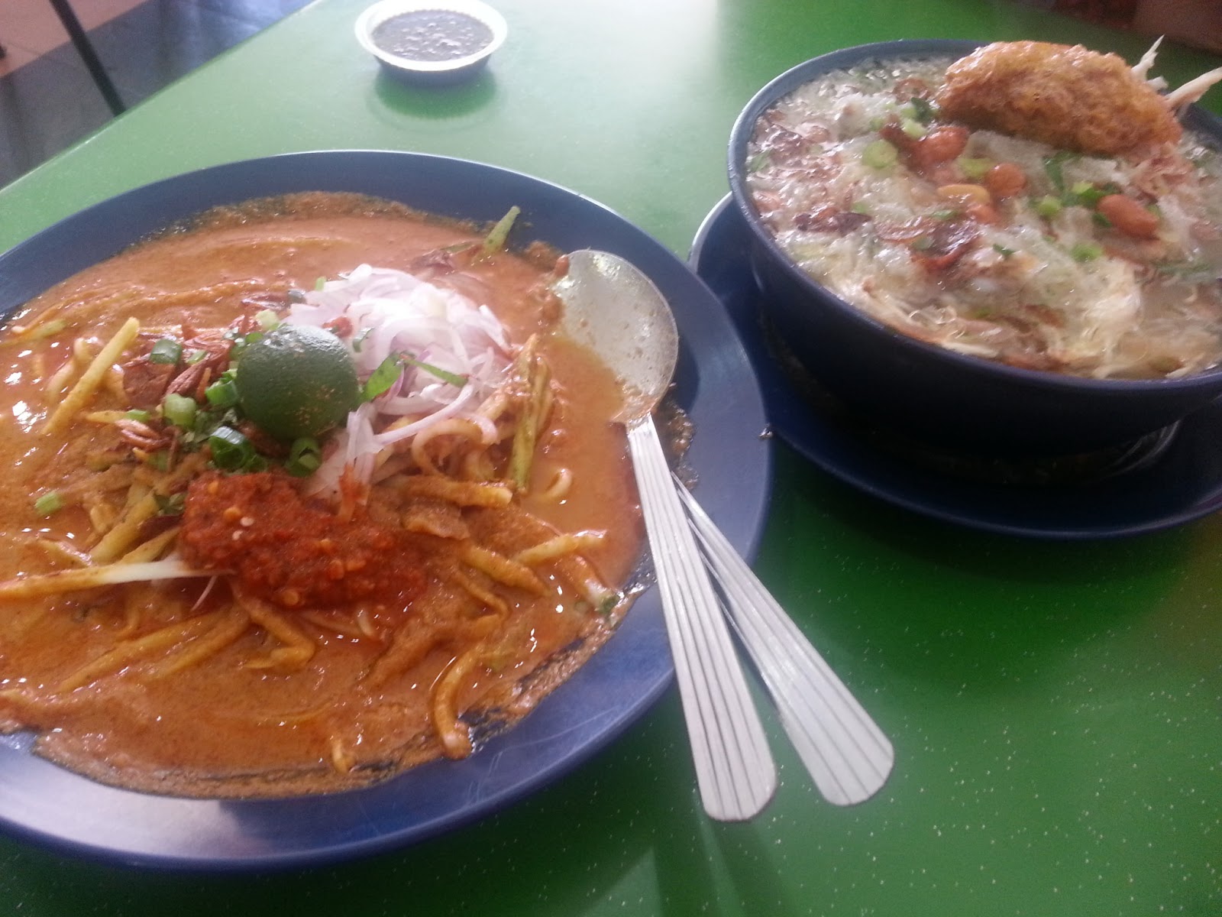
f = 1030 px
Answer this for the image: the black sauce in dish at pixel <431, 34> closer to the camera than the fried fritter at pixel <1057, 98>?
No.
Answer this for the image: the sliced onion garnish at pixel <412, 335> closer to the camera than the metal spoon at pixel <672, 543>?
No.
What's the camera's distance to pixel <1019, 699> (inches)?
Roughly 10.7 inches.
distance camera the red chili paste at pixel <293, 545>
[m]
0.281 metres or so.
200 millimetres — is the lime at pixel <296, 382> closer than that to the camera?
No.
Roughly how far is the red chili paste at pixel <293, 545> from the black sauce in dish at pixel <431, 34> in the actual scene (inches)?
About 12.3 inches apart.
